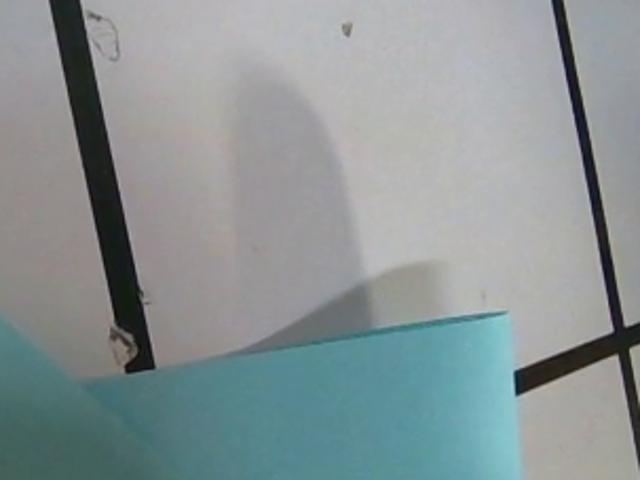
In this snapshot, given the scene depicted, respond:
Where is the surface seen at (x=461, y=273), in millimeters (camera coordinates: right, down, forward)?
(21, 5, 132)

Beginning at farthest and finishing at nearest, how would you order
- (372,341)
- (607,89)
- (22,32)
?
(607,89) → (372,341) → (22,32)

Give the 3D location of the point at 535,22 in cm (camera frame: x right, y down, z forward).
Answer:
(3.7, -3.7, 15.6)

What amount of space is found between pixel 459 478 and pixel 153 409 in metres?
0.051

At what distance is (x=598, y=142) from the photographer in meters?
0.164

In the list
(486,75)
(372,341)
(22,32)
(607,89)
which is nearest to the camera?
(22,32)

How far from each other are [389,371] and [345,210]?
2.3cm

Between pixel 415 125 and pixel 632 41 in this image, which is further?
pixel 632 41

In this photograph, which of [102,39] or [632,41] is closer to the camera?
[102,39]

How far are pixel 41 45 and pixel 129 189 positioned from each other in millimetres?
18

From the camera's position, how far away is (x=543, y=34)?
0.157 meters

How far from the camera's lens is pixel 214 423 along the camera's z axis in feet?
0.311

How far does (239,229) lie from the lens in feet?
0.342

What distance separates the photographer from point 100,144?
0.093 meters

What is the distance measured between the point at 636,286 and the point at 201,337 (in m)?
0.100

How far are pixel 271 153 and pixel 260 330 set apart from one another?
0.023 meters

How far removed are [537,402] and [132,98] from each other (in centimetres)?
8.4

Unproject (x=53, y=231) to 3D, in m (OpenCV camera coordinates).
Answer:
(-0.028, -0.001, 0.087)

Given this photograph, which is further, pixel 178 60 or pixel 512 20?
pixel 512 20

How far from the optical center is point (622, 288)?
16.2 cm

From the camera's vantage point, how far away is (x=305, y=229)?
0.112 metres

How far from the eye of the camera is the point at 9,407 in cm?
7.8

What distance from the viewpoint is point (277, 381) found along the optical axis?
10.2 centimetres
